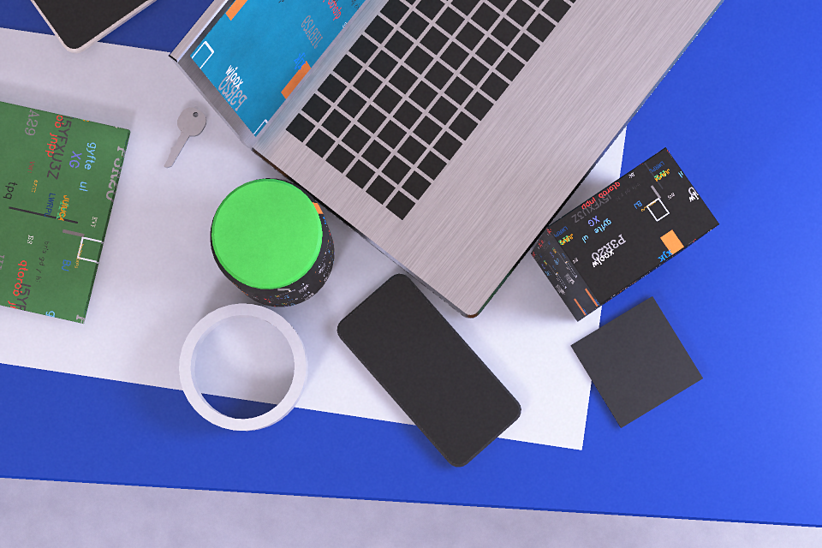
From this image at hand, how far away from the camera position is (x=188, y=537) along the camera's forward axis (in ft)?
6.257

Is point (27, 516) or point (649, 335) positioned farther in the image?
point (27, 516)

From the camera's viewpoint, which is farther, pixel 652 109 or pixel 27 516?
pixel 27 516

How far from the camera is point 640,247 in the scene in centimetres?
110.6

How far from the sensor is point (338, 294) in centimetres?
126.0

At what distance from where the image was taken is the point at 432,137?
125.9cm

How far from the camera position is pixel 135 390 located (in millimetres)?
1254

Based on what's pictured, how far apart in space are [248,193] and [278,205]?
22mm

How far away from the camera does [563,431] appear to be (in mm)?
1250

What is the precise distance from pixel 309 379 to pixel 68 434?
184 millimetres

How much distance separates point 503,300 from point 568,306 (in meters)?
0.049

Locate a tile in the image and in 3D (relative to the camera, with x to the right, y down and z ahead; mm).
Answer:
(636, 361), at (168, 65, 1252)

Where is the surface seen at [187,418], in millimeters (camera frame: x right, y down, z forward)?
(-166, 107, 1252)

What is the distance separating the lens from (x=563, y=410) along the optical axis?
1251 mm

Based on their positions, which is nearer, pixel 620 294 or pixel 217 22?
pixel 217 22

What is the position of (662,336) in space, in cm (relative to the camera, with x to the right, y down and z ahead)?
(18.7, 4.7, 125.4)

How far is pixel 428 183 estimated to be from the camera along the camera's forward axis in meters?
1.255

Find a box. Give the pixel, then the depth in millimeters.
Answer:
[622,234], 1107 millimeters

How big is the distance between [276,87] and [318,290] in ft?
0.500
